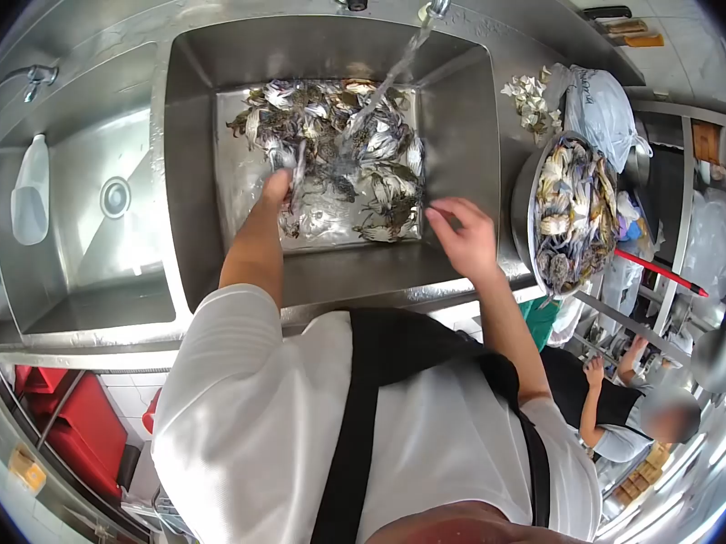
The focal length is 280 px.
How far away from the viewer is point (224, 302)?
0.267 metres

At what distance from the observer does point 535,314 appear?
4.263ft

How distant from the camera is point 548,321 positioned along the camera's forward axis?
1294 mm

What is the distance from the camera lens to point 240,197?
0.694 meters

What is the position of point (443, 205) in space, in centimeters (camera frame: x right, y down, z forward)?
(11.5, -9.6, 38.2)

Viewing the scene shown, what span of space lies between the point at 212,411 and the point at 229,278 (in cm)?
23.4

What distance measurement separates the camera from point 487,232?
13.88 inches

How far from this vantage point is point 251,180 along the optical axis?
682 mm

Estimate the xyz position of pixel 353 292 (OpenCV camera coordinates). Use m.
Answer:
(-0.033, 0.068, 0.928)

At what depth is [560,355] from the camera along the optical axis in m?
1.211

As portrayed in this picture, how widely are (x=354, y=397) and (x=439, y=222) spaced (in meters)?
0.269

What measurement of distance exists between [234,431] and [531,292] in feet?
2.079

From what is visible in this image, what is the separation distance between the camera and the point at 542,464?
15.9 centimetres

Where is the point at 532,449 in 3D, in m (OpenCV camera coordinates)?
(0.148, 0.156, 0.175)

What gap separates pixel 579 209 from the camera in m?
0.363
